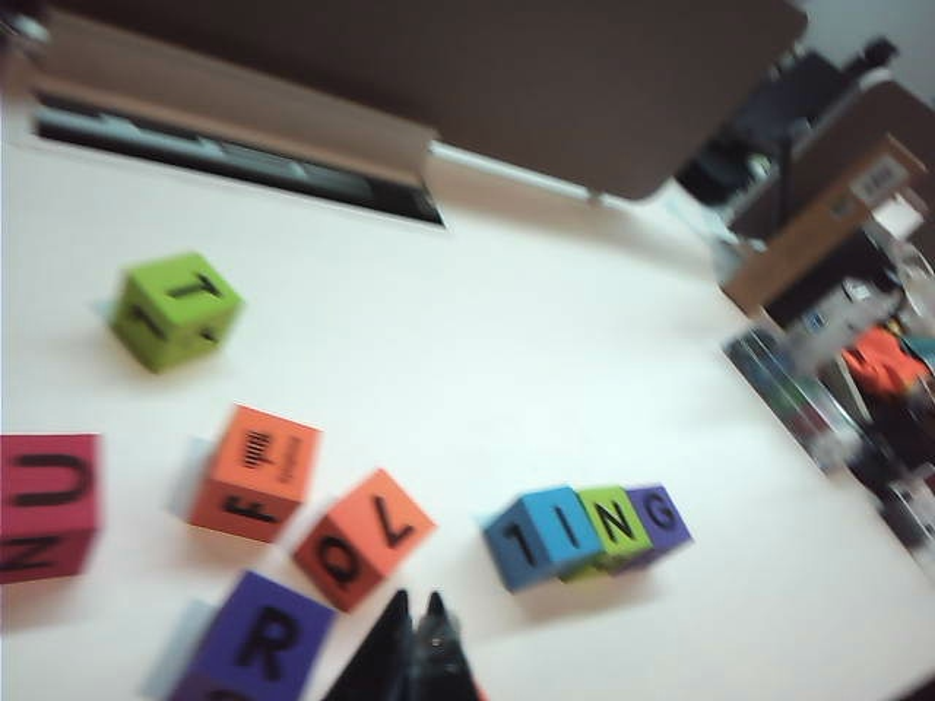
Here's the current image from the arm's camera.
On a round trip from its current spot to the carried block near (50,470) and back, does the gripper's return leg head left in the camera view? no
Seen from the wrist camera, if the purple block near (260,643) were carried over to a box held by the gripper, which way would the purple block near (260,643) move, right or left? right
Which side of the carried block near (50,470) is its near side to the gripper, left or right, as the camera sees it? right
